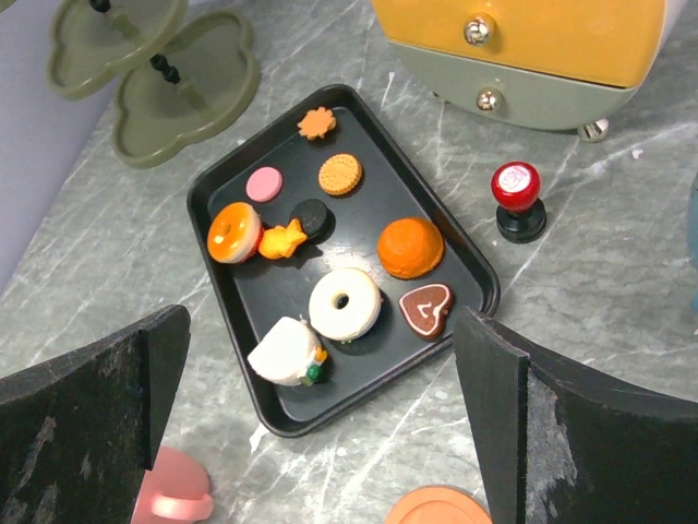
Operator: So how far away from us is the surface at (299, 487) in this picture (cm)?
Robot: roughly 40.5 cm
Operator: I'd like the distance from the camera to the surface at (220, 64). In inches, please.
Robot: roughly 26.6 in
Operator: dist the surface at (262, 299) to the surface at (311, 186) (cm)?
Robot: roughly 13.9 cm
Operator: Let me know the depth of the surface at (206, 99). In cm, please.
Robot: roughly 65.5 cm
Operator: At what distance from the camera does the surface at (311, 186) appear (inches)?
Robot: roughly 20.9 in
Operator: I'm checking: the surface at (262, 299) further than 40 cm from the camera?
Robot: yep
